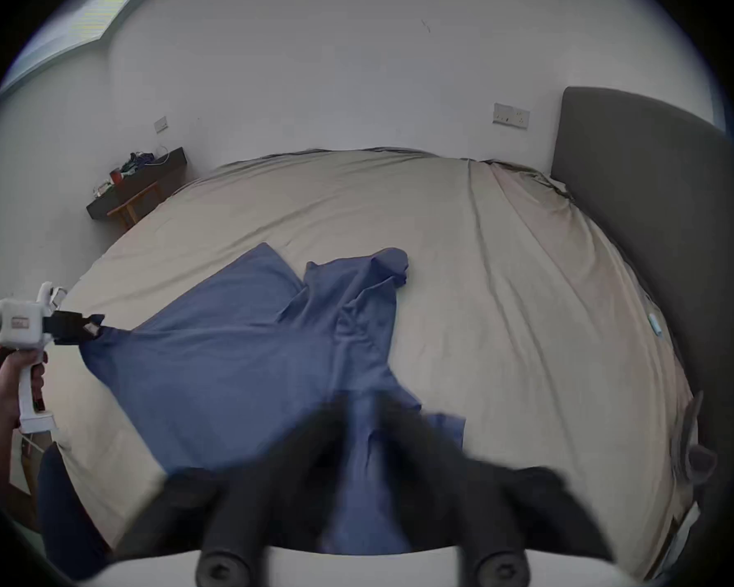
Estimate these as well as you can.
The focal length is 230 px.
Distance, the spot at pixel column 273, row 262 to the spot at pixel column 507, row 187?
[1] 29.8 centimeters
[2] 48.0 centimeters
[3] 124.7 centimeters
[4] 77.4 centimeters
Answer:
[4]
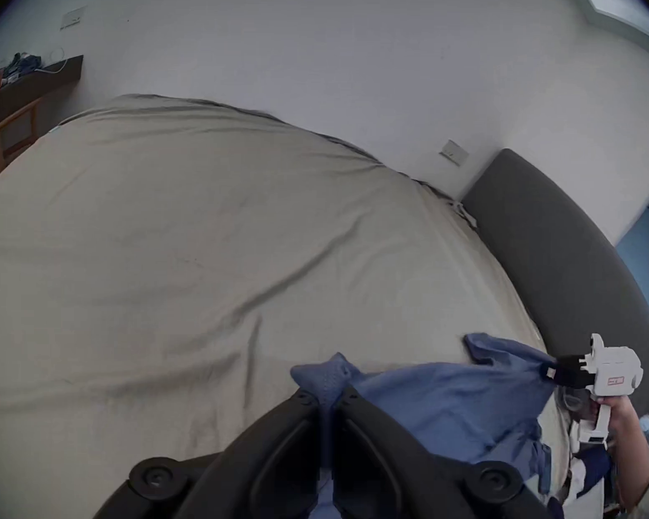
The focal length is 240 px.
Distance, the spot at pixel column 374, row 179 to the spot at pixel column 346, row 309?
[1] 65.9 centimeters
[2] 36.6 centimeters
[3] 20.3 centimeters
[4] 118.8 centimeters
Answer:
[1]
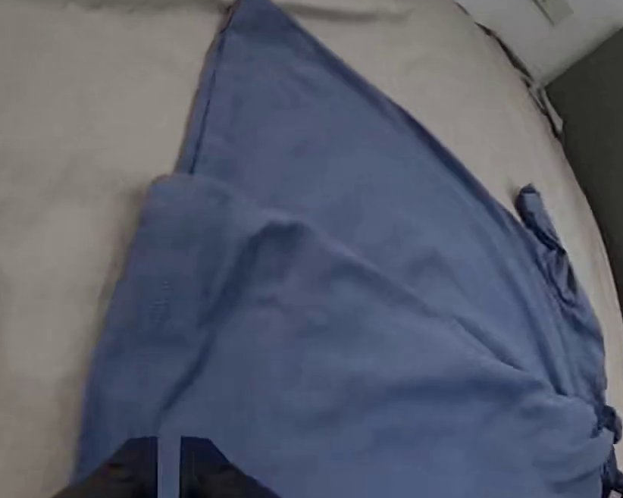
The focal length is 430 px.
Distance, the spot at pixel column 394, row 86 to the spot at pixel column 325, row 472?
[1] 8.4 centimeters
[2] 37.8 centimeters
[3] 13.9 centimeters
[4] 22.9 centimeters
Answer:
[2]
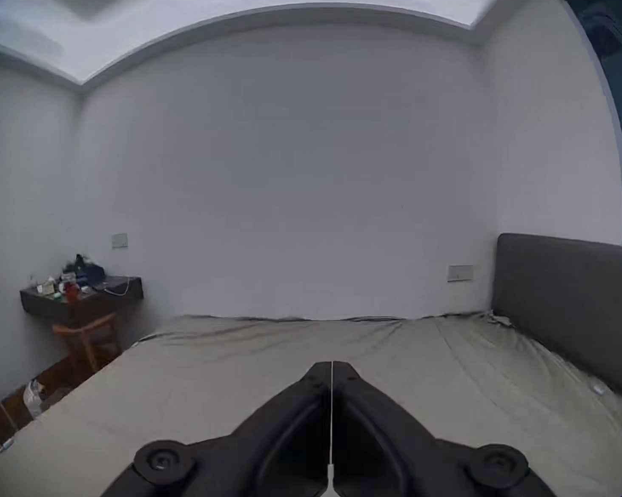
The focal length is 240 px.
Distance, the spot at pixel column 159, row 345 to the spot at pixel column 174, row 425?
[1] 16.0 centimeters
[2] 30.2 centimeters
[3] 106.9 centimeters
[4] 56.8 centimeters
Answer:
[4]
